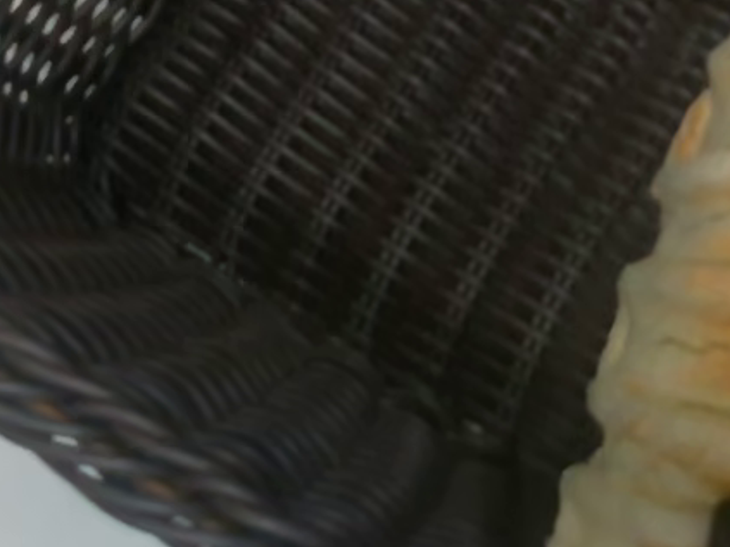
The front-to-back separation from the point at (x=268, y=465) back to the point at (x=26, y=218) is 5.7 centimetres.
In the real scene, the point at (x=554, y=144) and the point at (x=40, y=178) are separated by 13.6 centimetres, point to point.
In camera coordinates, the point at (x=83, y=23) has a depth of 28.7 centimetres.
From where the picture was taken, the point at (x=342, y=175) is about 28.9 centimetres away.
The depth of the point at (x=233, y=492) is 17.7 centimetres.
Judging by eye, the point at (x=40, y=178) is 28.0 centimetres from the camera.
